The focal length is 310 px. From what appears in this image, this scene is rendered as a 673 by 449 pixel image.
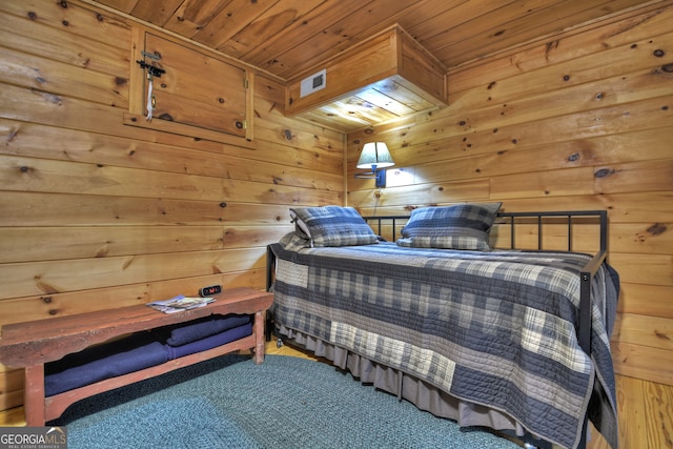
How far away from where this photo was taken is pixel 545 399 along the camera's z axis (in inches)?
37.0

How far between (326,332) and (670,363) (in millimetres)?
1698

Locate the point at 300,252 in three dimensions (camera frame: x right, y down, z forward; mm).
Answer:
(-220, 172, 1878)

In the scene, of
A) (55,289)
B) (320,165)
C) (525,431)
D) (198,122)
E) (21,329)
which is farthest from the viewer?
(320,165)

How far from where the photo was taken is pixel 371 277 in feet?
4.85

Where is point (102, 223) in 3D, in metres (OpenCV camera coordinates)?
(-1.20, -0.01, 1.59)

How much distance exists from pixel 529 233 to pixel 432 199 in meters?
0.67

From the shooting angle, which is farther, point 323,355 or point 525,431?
point 323,355

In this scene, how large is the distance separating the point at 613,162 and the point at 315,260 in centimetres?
167

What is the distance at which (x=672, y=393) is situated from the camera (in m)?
1.44

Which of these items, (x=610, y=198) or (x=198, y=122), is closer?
(x=610, y=198)

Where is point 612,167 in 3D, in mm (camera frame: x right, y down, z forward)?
(1459, -300, 1638)

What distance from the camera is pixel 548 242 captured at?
1.83 metres

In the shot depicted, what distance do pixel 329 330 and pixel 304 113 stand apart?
5.23 ft

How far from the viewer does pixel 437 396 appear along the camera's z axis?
4.06 ft

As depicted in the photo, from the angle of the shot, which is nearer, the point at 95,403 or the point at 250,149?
the point at 95,403

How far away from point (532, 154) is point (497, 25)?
76cm

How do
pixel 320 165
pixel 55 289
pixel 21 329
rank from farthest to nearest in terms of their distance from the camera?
pixel 320 165 > pixel 55 289 > pixel 21 329

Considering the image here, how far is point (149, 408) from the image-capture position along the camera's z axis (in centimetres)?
133

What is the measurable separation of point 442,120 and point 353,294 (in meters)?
1.50

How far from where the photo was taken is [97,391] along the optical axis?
1.25 metres

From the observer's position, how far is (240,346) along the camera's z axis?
5.58 ft

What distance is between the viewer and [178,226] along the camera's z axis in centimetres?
185
